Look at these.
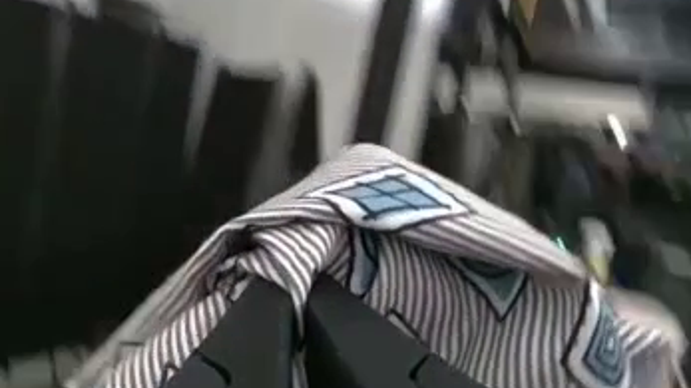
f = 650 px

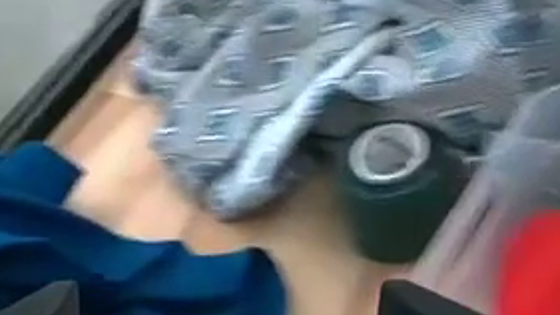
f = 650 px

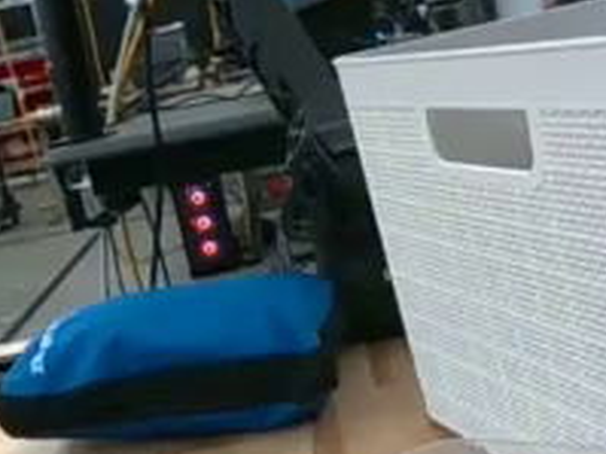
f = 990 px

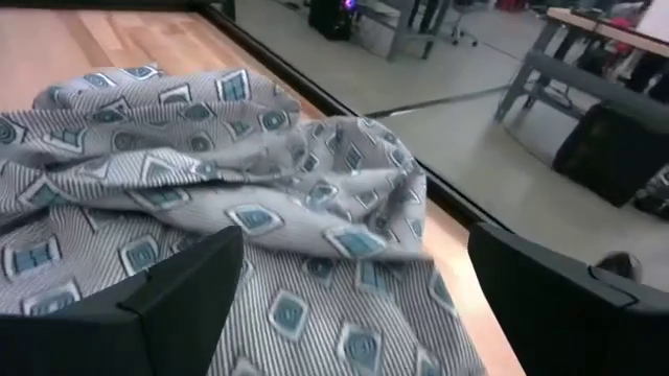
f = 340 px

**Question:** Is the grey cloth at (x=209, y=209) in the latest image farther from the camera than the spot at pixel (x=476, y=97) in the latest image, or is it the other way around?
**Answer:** spot at pixel (x=476, y=97) in the latest image

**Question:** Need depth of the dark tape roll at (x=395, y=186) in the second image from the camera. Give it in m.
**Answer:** 0.28

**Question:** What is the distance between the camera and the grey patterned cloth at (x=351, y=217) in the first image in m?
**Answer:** 0.11

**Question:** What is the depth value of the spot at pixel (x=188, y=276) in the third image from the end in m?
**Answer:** 0.32

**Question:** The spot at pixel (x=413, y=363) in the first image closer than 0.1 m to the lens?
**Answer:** yes

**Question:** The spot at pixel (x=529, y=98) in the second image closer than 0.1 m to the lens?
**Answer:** no

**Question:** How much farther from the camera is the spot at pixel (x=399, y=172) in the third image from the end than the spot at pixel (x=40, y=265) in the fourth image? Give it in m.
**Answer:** 0.16

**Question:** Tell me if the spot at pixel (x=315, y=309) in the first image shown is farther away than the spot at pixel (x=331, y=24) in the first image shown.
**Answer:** no

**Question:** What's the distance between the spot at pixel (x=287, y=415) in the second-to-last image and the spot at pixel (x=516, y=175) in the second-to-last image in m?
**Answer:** 0.28

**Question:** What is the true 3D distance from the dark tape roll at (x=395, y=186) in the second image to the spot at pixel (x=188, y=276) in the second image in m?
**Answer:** 0.11

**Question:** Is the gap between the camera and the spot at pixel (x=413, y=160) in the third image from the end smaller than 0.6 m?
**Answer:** yes

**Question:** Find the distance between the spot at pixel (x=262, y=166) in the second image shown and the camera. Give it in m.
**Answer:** 0.32

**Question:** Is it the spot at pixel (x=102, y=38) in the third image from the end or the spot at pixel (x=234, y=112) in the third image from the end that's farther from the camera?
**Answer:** spot at pixel (x=102, y=38) in the third image from the end

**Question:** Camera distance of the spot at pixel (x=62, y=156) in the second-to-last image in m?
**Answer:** 1.24

